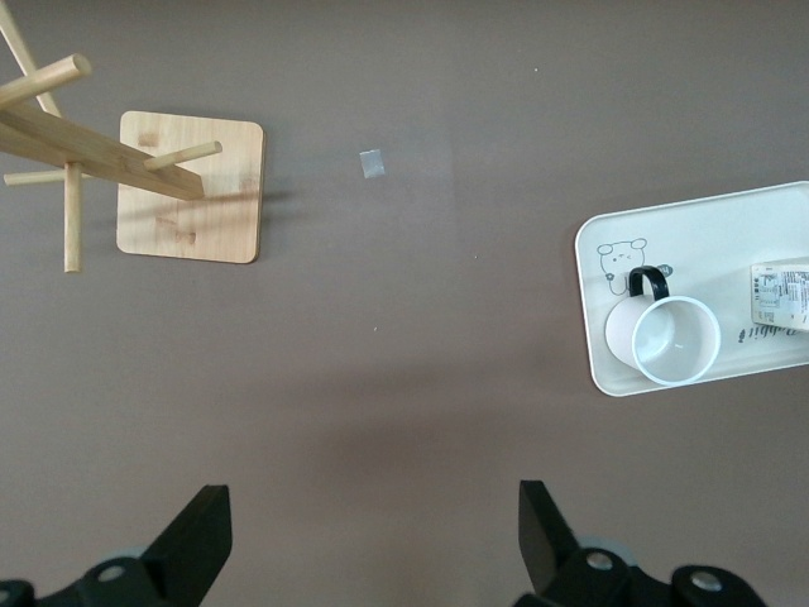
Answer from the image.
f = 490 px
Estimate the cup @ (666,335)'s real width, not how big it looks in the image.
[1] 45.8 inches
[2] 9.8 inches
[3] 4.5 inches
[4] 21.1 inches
3
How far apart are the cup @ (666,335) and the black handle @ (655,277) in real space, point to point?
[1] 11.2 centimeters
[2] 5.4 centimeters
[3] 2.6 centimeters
1
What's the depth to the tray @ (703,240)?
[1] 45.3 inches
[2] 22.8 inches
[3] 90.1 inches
2
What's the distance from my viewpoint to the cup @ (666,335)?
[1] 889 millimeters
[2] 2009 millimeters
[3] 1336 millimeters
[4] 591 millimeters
4
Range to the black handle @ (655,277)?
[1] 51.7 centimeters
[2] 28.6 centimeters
1
